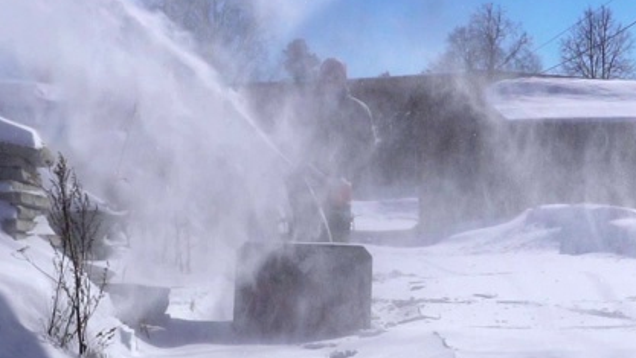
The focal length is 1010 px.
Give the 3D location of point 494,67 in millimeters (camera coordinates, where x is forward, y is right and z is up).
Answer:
(37243, 6552, 4123)

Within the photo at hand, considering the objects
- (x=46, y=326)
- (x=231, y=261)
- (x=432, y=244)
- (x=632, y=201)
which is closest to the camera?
(x=46, y=326)

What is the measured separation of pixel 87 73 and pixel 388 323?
4.80 m

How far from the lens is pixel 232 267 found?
10.5 meters

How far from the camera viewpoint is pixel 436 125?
28870 mm

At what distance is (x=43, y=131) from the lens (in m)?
10.9

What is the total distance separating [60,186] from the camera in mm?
5744

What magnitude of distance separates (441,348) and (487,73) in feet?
94.1

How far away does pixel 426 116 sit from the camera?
28.9 m

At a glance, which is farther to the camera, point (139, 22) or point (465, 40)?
point (465, 40)

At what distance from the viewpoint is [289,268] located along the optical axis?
7.40 metres

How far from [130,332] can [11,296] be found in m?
1.42

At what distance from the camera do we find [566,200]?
27159 mm

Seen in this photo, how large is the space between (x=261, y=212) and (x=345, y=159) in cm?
132

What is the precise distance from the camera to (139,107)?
10.2 m

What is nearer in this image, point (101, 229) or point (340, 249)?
point (340, 249)

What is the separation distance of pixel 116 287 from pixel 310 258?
144 centimetres

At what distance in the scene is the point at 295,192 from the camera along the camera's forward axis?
9.09 meters

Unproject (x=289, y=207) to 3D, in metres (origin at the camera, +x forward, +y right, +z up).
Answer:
(9.24, -0.27, -0.27)

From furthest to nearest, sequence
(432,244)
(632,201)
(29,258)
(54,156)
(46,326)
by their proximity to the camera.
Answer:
(632,201), (432,244), (54,156), (29,258), (46,326)

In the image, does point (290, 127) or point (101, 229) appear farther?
point (290, 127)

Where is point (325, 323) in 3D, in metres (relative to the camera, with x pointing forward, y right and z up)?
(7.30, 0.06, -1.05)

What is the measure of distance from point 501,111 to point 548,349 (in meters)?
23.6
